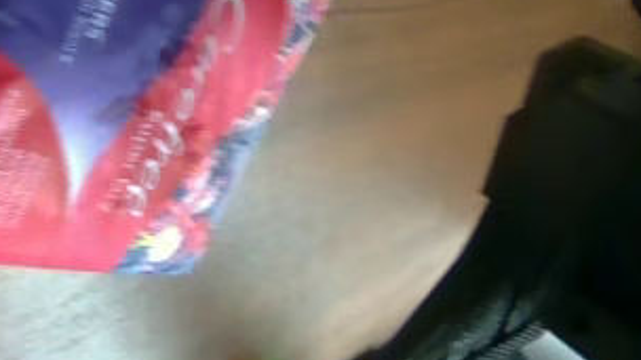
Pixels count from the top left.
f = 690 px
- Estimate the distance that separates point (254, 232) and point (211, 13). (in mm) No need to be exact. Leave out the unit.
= 192
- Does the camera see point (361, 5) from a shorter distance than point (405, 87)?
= yes
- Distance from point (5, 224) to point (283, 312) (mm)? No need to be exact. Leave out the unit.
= 286
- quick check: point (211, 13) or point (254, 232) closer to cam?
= point (211, 13)
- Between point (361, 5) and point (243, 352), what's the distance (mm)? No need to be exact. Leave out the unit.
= 222
